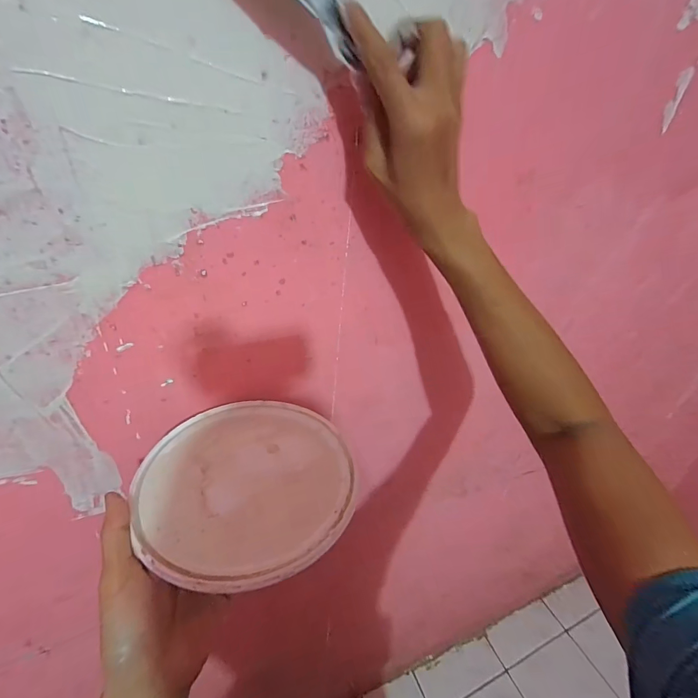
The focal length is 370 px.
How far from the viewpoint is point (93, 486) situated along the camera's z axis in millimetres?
383

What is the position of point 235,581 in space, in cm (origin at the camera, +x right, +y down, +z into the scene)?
(-7.2, 14.7, 23.4)

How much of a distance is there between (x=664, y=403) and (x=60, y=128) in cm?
87.7

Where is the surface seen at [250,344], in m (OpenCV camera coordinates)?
(-0.100, -0.004, 0.374)

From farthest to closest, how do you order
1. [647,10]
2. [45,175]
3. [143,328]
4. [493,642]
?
1. [493,642]
2. [647,10]
3. [143,328]
4. [45,175]

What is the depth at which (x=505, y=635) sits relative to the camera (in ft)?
4.360

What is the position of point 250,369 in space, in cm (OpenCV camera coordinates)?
(-10.4, 2.2, 38.8)

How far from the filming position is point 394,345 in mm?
447

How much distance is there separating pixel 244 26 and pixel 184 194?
119 mm

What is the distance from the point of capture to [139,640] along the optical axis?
0.225 m

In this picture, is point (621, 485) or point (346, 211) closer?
point (621, 485)

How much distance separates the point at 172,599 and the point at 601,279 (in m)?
0.635

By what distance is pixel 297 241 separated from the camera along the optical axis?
0.337 m

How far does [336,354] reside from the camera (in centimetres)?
42.1

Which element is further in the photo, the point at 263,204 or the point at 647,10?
the point at 647,10

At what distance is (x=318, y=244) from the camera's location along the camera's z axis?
346mm

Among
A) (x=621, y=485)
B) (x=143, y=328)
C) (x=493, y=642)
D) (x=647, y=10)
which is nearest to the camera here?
(x=621, y=485)

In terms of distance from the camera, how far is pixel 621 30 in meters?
0.384

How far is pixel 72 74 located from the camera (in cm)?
22.7

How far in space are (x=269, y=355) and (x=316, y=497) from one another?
157 mm

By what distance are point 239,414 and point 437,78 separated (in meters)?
0.320

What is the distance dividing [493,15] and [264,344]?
35.2 cm

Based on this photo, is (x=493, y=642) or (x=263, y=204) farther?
(x=493, y=642)
